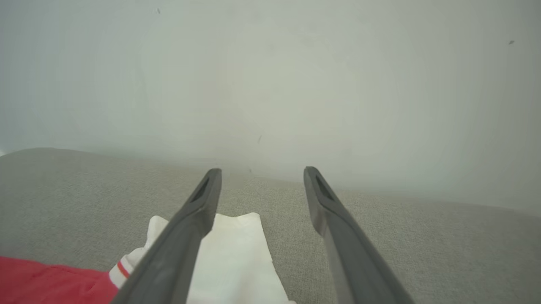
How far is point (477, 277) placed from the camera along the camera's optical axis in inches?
7.19

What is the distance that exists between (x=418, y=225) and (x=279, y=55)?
1.142 feet

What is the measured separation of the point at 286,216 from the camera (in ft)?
0.837

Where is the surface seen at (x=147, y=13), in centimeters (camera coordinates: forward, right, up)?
(39.8, -24.5, 30.6)

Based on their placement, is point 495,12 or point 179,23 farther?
point 179,23

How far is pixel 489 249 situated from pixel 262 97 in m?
0.406

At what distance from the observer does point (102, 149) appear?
60.2cm

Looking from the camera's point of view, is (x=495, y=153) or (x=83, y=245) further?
(x=495, y=153)

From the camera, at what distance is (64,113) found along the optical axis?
57.0 cm

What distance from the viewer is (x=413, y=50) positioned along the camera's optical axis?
32.4 cm

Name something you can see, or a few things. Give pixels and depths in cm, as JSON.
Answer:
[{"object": "sleeve", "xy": [236, 253], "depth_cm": 20.4}]

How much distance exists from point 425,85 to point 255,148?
0.344 meters

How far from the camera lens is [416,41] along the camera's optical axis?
1.041 feet

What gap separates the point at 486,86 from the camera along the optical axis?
1.049 ft

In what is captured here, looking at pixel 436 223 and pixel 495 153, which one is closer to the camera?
pixel 436 223

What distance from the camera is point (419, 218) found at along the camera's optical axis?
25.7cm

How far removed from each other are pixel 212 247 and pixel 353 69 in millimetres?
359

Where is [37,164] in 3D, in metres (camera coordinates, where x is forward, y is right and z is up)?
(0.348, -0.413, 0.007)
